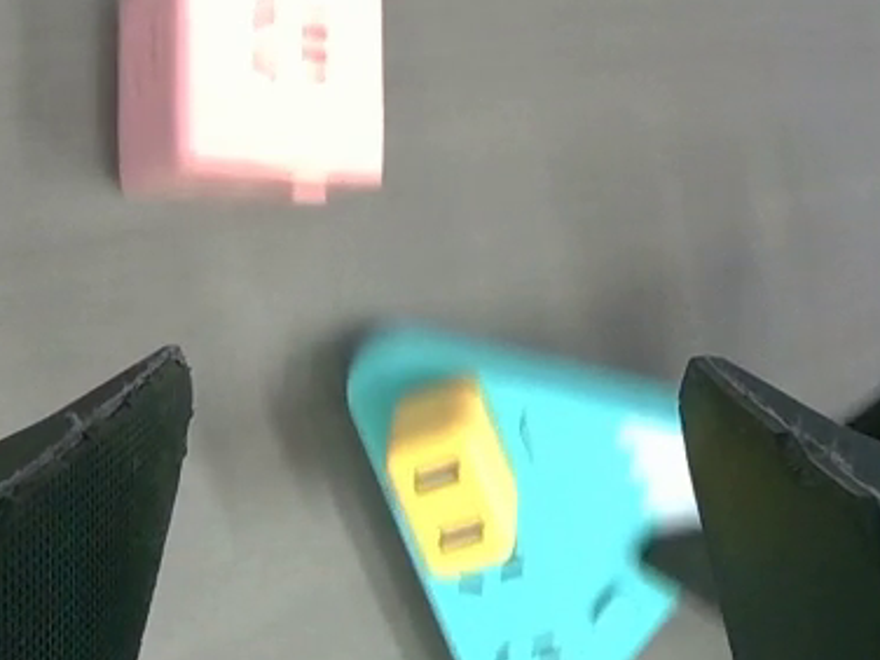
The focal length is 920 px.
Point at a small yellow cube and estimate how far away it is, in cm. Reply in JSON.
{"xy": [452, 480], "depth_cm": 24.3}
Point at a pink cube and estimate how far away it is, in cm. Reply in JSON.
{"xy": [251, 31], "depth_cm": 23.6}
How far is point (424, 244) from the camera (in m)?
0.332
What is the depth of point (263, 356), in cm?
29.4
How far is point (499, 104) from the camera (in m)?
0.357
